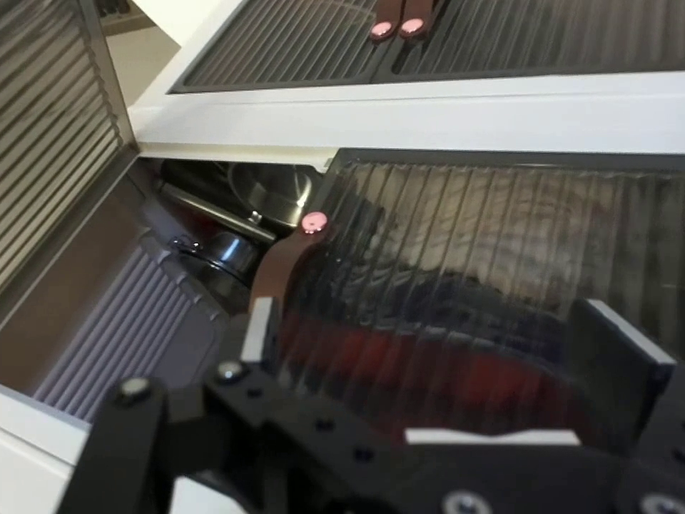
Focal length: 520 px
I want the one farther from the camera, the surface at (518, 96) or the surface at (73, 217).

the surface at (73, 217)

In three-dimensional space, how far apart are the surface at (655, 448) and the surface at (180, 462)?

3.5 inches

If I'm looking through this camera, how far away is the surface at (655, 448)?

3.5 inches

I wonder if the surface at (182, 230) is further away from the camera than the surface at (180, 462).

yep

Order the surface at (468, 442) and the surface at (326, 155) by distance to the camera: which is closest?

the surface at (468, 442)

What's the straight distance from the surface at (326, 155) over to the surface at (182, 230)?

8.3 inches

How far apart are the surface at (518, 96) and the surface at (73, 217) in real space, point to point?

12.8 inches

